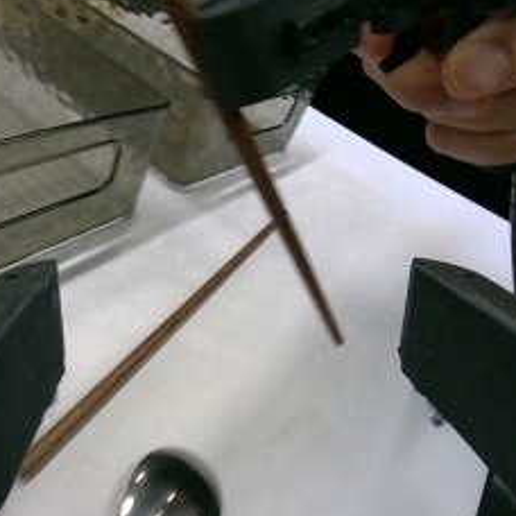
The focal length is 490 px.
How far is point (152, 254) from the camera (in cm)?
28.7
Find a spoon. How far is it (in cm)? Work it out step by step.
Pixel: (168, 494)
Endpoints: (127, 487), (211, 487)
Span in pixels = 211 - 127 = 84 px
Actual span ~ 3.3 cm
Depth = focal length * actual span / span in pixels = 490 * 3.3 / 84 = 19.2 cm
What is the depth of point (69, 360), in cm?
21.9
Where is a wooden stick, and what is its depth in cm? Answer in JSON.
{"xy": [48, 444], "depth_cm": 18.6}
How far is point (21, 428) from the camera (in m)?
0.082
